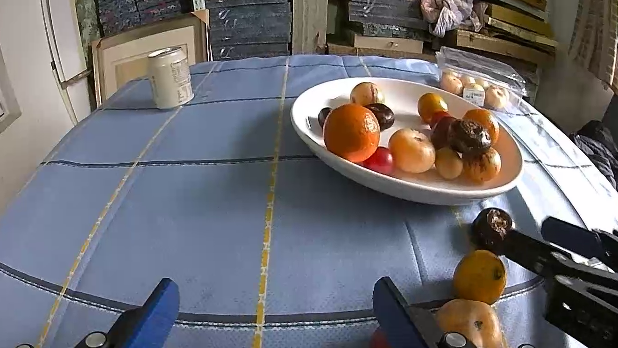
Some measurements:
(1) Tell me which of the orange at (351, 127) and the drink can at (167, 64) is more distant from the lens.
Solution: The drink can sits farther back.
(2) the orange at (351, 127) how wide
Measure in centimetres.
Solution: That'd be about 4 cm.
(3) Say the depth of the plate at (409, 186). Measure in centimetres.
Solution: It's roughly 18 cm from the lens.
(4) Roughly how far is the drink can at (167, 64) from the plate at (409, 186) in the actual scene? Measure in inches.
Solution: roughly 14 in
